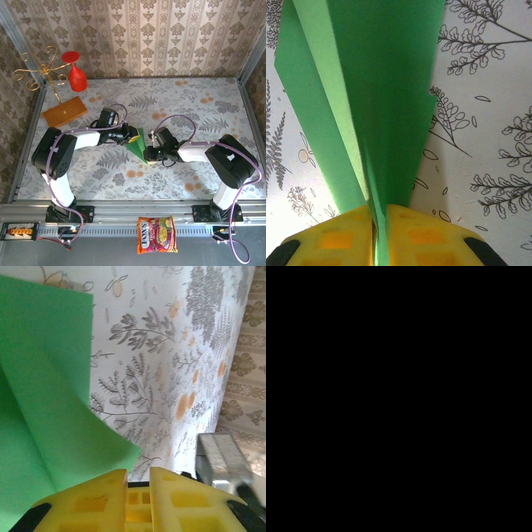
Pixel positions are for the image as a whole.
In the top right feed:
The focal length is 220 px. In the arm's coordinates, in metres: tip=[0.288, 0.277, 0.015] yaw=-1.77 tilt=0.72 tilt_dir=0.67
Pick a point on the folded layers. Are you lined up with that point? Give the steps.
Folded layers: pixel (383, 83)
Going straight down, the gripper lands at: (385, 213)
Offset right in the image: about 0.004 m
Offset up in the image: about 0.055 m
Image right, in the arm's axes = (cos(yaw), sin(yaw)) = (cos(-1.77), sin(-1.77)) = (-0.198, -0.980)
Image up, in the arm's axes = (-sin(yaw), cos(yaw)) = (0.980, -0.198)
Move = offset right * image right + offset up * image up = 0.004 * (-0.198, -0.980) + 0.055 * (0.980, -0.198) = (0.053, -0.015) m
Goal = tip + move = (0.288, 0.277) + (0.053, -0.015) = (0.341, 0.262) m
Distance to move = sqrt(0.053^2 + (-0.015)^2) = 0.055 m
Lined up (within 0.02 m)? 0.055 >= 0.02, so no
